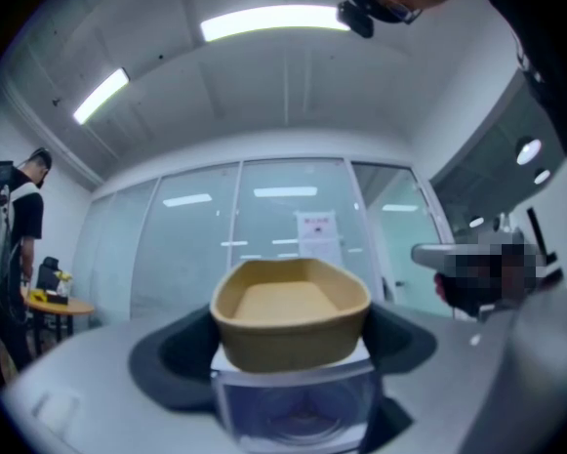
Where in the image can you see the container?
(292, 313)

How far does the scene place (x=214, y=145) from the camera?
159.3cm

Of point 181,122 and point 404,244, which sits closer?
point 404,244

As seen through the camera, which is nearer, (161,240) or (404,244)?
(161,240)

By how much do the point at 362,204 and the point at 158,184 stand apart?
2.164 meters

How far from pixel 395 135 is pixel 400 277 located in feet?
6.659

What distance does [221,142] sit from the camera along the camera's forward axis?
1.616 metres

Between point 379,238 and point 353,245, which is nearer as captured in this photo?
point 353,245

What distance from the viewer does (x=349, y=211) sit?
115.9 cm

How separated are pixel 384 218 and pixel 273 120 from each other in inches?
82.61

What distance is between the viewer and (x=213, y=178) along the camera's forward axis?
1.369 m

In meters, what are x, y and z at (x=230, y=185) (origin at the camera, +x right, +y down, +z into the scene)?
(-0.493, -0.393, 1.317)

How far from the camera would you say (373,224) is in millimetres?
2117

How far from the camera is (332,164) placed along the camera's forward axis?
1378 mm

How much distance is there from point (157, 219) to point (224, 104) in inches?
72.85

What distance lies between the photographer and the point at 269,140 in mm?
1572

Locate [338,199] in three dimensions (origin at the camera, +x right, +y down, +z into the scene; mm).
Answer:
(468, -238, 1206)

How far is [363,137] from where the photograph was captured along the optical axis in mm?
1576
